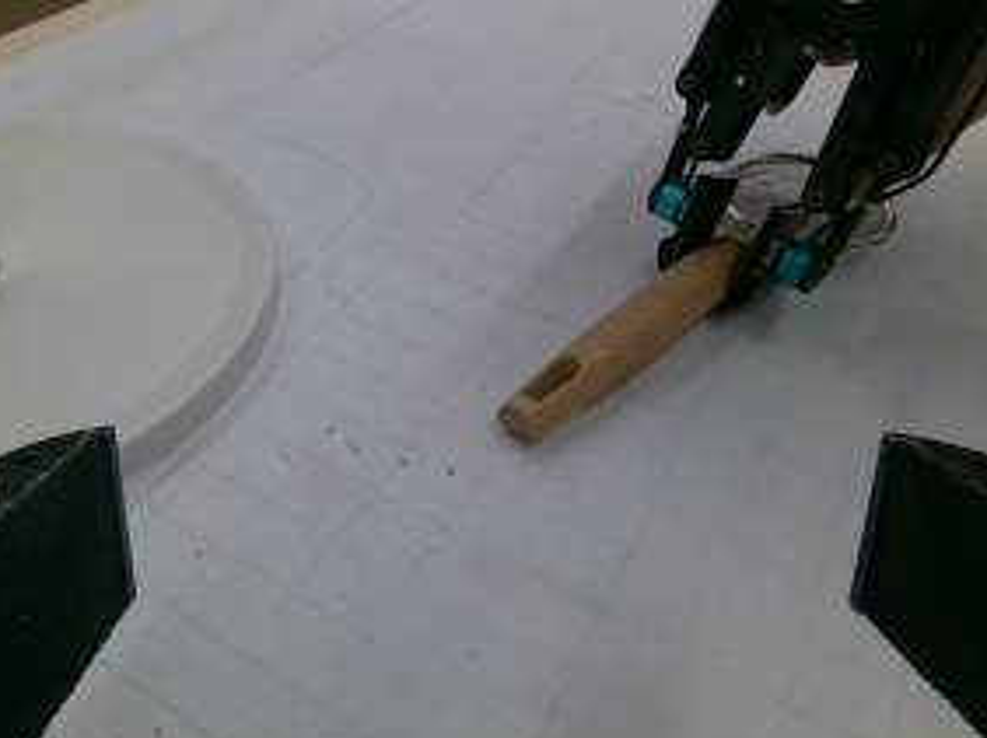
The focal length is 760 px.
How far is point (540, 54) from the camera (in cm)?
43.9
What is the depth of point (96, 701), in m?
0.178
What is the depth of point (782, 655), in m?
0.195
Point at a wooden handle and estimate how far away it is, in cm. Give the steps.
Position in the image: (670, 306)
Edge pixels: (609, 316), (643, 361)
Apparent span = √((643 - 609)² + (361 - 316)²) = 56 px
True span ≈ 1.8 cm
Depth = focal length · true span / apparent span = 760 · 1.8 / 56 = 24.4 cm
